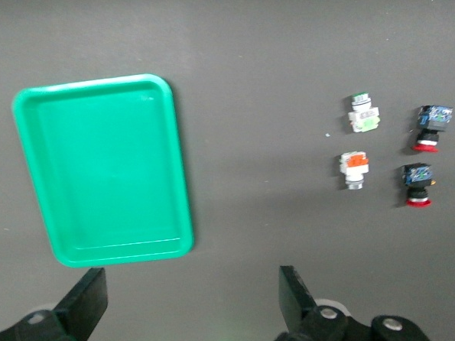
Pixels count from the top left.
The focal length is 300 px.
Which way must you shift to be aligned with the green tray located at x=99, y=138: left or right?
left
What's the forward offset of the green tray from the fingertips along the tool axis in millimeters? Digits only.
369
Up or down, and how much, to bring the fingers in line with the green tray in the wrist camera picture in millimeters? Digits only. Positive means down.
-94
